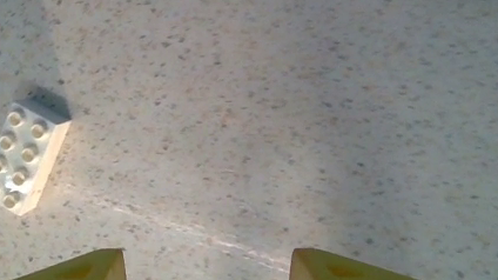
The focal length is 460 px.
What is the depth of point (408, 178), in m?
0.25
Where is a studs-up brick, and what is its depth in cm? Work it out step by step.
Location: (32, 134)
Edges: (3, 205), (43, 107)
Size in pixels = √((43 - 3)² + (205 - 107)²) = 106 px
True size ≈ 6.3 cm
Distance = focal length × true size / size in pixels = 460 × 6.3 / 106 = 27.3 cm
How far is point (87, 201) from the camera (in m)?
0.29
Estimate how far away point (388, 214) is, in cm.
25.3
